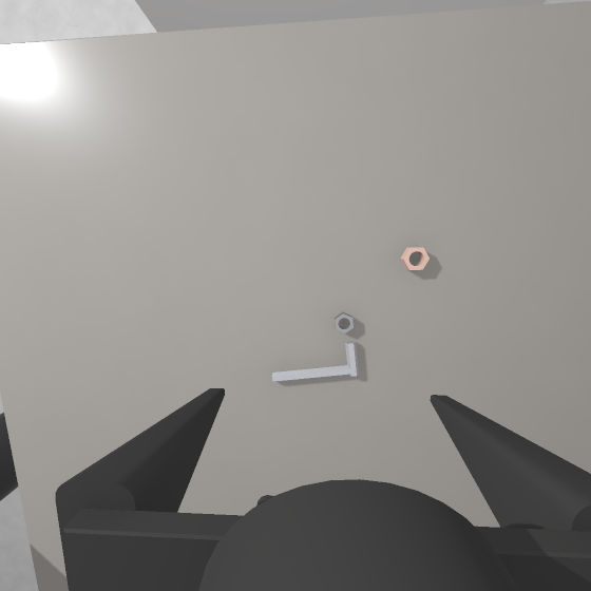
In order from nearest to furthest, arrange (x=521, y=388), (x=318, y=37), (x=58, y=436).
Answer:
(x=318, y=37) → (x=521, y=388) → (x=58, y=436)

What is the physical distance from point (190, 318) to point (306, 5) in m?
0.725

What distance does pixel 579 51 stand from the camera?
0.245 m

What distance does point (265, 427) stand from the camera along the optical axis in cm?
30.7

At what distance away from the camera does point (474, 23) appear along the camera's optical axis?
0.804 feet

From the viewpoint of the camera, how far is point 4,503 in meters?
1.358

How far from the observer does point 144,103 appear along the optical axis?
0.265m

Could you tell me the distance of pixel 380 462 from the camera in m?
0.307

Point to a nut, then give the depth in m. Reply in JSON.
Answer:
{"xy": [346, 327], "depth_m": 0.282}

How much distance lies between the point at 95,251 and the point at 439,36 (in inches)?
13.70

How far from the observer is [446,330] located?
0.284 metres

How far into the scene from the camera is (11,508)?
1.360m

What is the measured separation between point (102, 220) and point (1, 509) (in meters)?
1.861

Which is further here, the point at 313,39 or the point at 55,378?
the point at 55,378

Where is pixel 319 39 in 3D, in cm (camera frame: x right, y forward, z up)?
(1.9, 25.2, 20.9)

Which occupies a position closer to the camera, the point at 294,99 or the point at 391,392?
the point at 294,99

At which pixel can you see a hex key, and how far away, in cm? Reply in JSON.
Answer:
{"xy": [324, 370], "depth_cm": 28.7}

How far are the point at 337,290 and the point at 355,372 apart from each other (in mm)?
77

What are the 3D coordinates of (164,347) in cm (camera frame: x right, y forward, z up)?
(-12.8, 29.9, -5.1)
